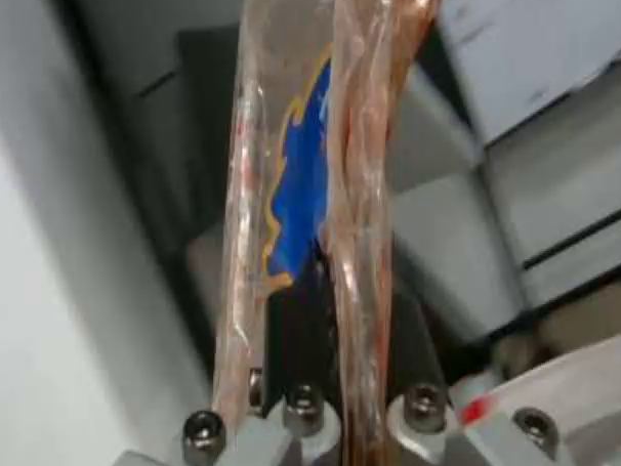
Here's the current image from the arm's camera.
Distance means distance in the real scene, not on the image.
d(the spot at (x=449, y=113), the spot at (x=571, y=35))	1.4 meters
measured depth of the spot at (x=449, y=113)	1.5 meters
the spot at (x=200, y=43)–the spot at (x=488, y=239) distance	2.3 meters
